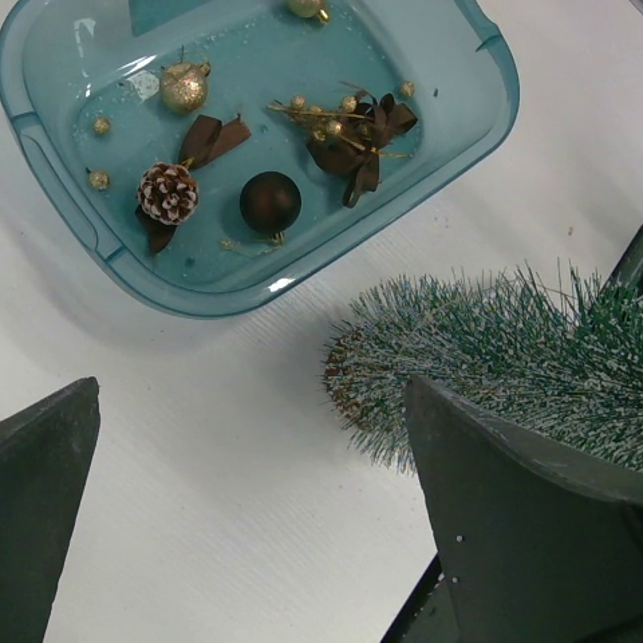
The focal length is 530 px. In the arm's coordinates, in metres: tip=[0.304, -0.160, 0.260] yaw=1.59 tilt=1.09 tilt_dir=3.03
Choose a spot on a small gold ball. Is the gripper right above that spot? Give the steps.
Small gold ball: at (182, 87)
Spot straight below the gripper: (173, 413)
Gap right in the picture ≈ -0.001 m
Gap up in the picture ≈ 0.246 m
Picture right, in the arm's axes = (cos(yaw), sin(yaw)) = (cos(1.59), sin(1.59)) = (-0.019, 1.000)
Picture up, in the arm's axes = (-sin(yaw), cos(yaw)) = (-1.000, -0.019)
Move = gap right × picture right + gap up × picture up = -0.001 × (-0.019, 1.000) + 0.246 × (-1.000, -0.019) = (-0.246, -0.006) m
New position = tip + move = (0.304, -0.160) + (-0.246, -0.006) = (0.058, -0.166) m
Length of the move = √((-0.246)² + (-0.006)²) = 0.246 m
Lined up (within 0.02 m)? 0.246 ≥ 0.02, so no
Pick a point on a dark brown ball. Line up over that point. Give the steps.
Dark brown ball: at (269, 201)
Spot straight below the gripper: (173, 413)
Gap right in the picture ≈ 0.064 m
Gap up in the picture ≈ 0.154 m
Picture right, in the arm's axes = (cos(yaw), sin(yaw)) = (cos(1.59), sin(1.59)) = (-0.019, 1.000)
Picture up, in the arm's axes = (-sin(yaw), cos(yaw)) = (-1.000, -0.019)
Move = gap right × picture right + gap up × picture up = 0.064 × (-0.019, 1.000) + 0.154 × (-1.000, -0.019) = (-0.155, 0.061) m
New position = tip + move = (0.304, -0.160) + (-0.155, 0.061) = (0.149, -0.099) m
Length of the move = √((-0.155)² + 0.061²) = 0.167 m
Lined up before the move (within 0.02 m)? 0.167 ≥ 0.02, so no
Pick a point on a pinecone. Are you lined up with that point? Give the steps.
Pinecone: at (168, 193)
Spot straight below the gripper: (173, 413)
Gap right in the picture ≈ -0.010 m
Gap up in the picture ≈ 0.155 m
Picture right, in the arm's axes = (cos(yaw), sin(yaw)) = (cos(1.59), sin(1.59)) = (-0.019, 1.000)
Picture up, in the arm's axes = (-sin(yaw), cos(yaw)) = (-1.000, -0.019)
Move = gap right × picture right + gap up × picture up = -0.010 × (-0.019, 1.000) + 0.155 × (-1.000, -0.019) = (-0.155, -0.013) m
New position = tip + move = (0.304, -0.160) + (-0.155, -0.013) = (0.149, -0.173) m
Length of the move = √((-0.155)² + (-0.013)²) = 0.156 m
Lined up (within 0.02 m)? 0.156 ≥ 0.02, so no
